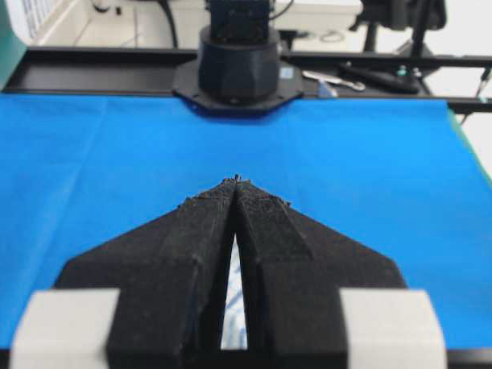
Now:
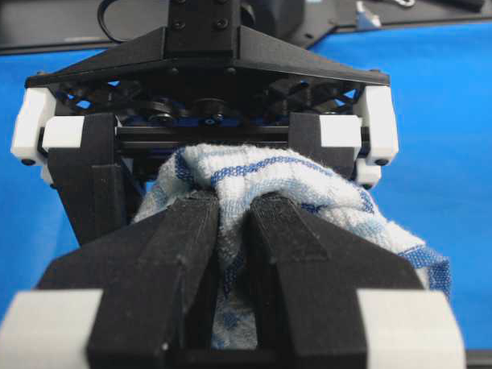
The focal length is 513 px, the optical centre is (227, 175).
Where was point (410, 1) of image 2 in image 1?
[361, 86]
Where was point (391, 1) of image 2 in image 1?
[346, 86]
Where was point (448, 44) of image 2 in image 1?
[389, 111]
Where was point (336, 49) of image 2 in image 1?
[301, 108]
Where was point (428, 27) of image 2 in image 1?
[373, 100]
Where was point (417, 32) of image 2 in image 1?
[365, 102]
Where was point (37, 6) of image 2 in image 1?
[61, 69]
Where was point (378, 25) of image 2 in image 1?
[336, 95]
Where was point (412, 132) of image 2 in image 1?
[358, 162]
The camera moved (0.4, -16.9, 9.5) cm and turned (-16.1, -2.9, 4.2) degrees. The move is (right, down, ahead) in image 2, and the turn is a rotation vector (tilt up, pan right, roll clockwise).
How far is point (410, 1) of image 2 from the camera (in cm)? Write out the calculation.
Same point in image 1: (361, 86)
Lens distortion: small
Corrected for the turn = (361, 86) rotated by (16.1, 2.9, -4.2) degrees = (391, -90)
Disparity in y = -90 - 1 = -91 px
Pixels from centre = -90 - 175 = -265 px
Depth = (focal length * move down - pixels from centre * move ahead) / disparity = (513 * (-16.9) - (-265) * 9.5) / (-91) = (-8669.7 - (-2517.5)) / (-91) = -6152.2 / (-91) = 67.6 cm
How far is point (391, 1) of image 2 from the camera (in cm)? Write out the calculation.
Same point in image 1: (346, 86)
Lens distortion: small
Corrected for the turn = (346, 86) rotated by (16.1, 2.9, -4.2) degrees = (374, -88)
Disparity in y = -88 - 1 = -89 px
Pixels from centre = -88 - 175 = -263 px
Depth = (focal length * move down - pixels from centre * move ahead) / disparity = (513 * (-16.9) - (-263) * 9.5) / (-89) = (-8669.7 - (-2498.5)) / (-89) = -6171.2 / (-89) = 69.3 cm
